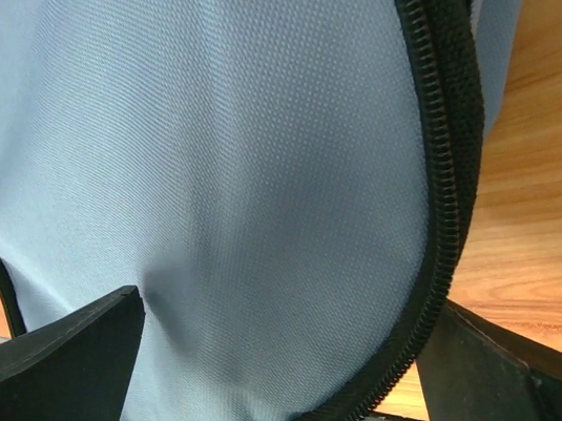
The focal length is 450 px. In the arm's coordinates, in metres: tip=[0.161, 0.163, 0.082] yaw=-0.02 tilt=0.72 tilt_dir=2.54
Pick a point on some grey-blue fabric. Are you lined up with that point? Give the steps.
Grey-blue fabric: pixel (172, 134)
Spot straight below the gripper: (257, 297)
Offset right in the image ≈ -0.012 m
Offset up in the image ≈ 0.057 m
Image right, in the arm's axes = (cos(yaw), sin(yaw)) = (cos(-0.02), sin(-0.02)) = (1.000, -0.020)
Image up, in the arm's axes = (-sin(yaw), cos(yaw)) = (0.020, 1.000)
Move = offset right * image right + offset up * image up = -0.012 * (1.000, -0.020) + 0.057 * (0.020, 1.000) = (-0.011, 0.057) m
New position = tip + move = (0.161, 0.163) + (-0.011, 0.057) = (0.150, 0.220) m
Distance to move = sqrt((-0.011)^2 + 0.057^2) = 0.058 m
Lined up (within 0.02 m)? 0.058 >= 0.02, so no
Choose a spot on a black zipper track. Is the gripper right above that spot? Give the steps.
Black zipper track: pixel (432, 14)
Spot straight below the gripper: (257, 297)
Offset right in the image ≈ 0.048 m
Offset up in the image ≈ 0.085 m
Image right, in the arm's axes = (cos(yaw), sin(yaw)) = (cos(-0.02), sin(-0.02)) = (1.000, -0.020)
Image up, in the arm's axes = (-sin(yaw), cos(yaw)) = (0.020, 1.000)
Move = offset right * image right + offset up * image up = 0.048 * (1.000, -0.020) + 0.085 * (0.020, 1.000) = (0.050, 0.084) m
New position = tip + move = (0.161, 0.163) + (0.050, 0.084) = (0.211, 0.247) m
Distance to move = sqrt(0.050^2 + 0.084^2) = 0.098 m
Lined up (within 0.02 m)? 0.098 >= 0.02, so no
